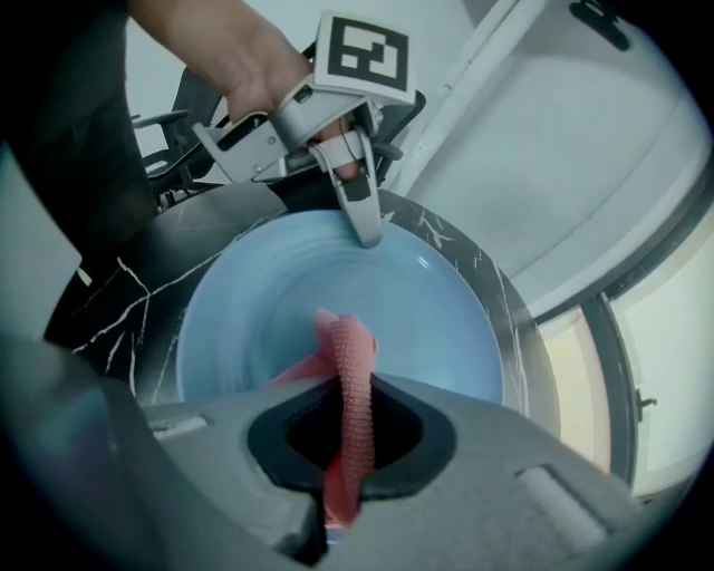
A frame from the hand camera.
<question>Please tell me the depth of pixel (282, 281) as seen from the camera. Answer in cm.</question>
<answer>Around 12.6cm.</answer>
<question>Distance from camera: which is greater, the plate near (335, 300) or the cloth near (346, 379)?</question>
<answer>The plate.</answer>
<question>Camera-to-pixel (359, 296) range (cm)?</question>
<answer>Around 15.0cm.</answer>
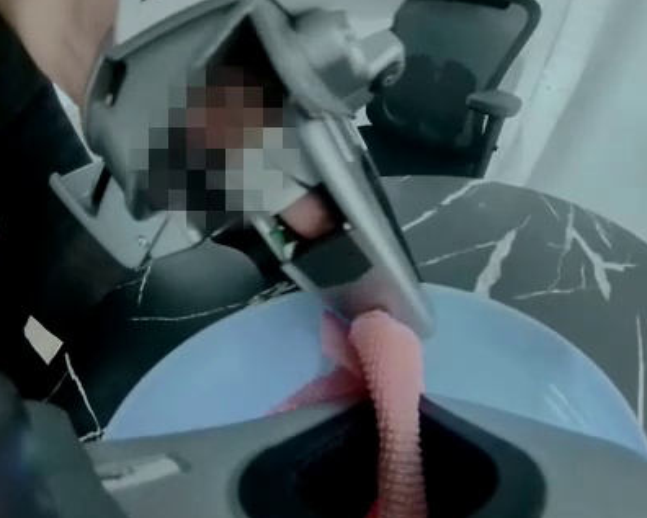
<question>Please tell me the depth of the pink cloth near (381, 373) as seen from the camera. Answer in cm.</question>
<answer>Around 7.3cm.</answer>
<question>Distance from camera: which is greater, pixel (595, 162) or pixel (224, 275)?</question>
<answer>Pixel (595, 162).</answer>
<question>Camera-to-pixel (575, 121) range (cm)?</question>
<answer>Around 41.6cm.</answer>
